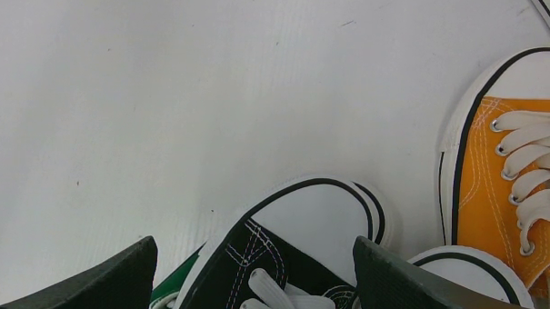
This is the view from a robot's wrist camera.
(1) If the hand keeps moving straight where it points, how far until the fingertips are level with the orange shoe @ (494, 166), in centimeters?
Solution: 7.8 centimeters
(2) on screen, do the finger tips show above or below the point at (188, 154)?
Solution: below
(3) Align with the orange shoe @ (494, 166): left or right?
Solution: right
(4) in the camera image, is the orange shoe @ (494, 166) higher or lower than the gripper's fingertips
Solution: higher
